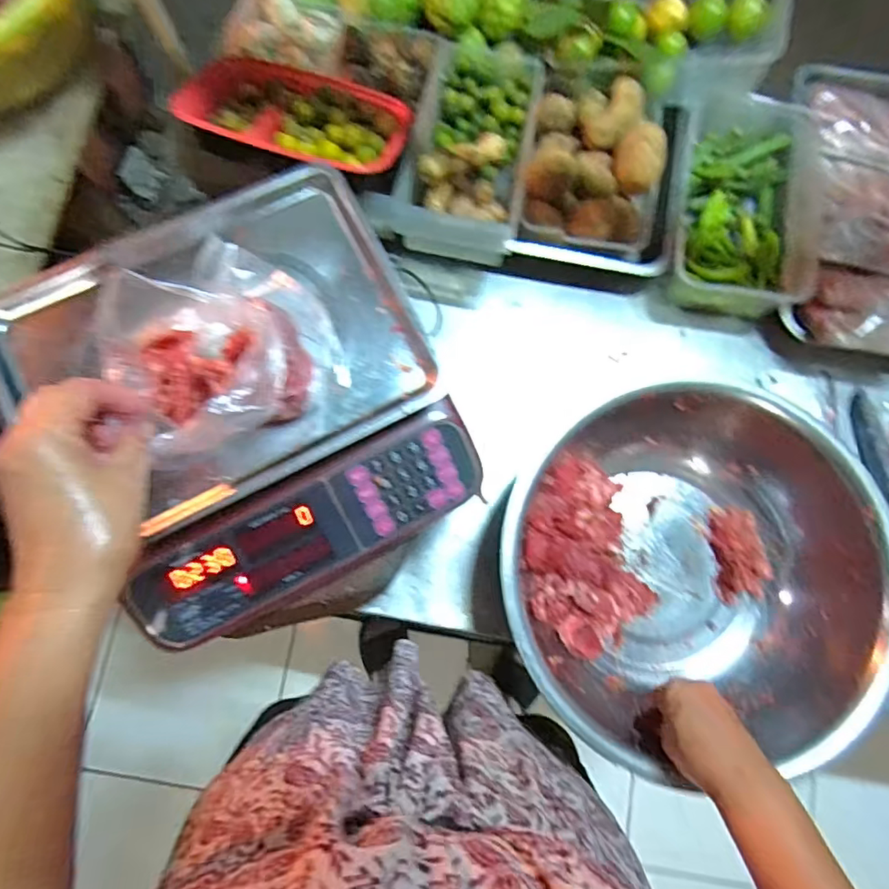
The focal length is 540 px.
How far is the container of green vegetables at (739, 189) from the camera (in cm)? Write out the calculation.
Edges: (748, 93), (748, 320)
True size ≈ 28.4 cm
Size in the image = 320 - 93 = 227 px
Depth = focal length · true size / size in the image = 540 · 28.4 / 227 = 67.6 cm
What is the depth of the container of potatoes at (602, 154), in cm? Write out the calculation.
Edges: (605, 73), (605, 254)
True size ≈ 21.8 cm
Size in the image = 254 - 73 = 181 px
Depth = focal length · true size / size in the image = 540 · 21.8 / 181 = 65.0 cm
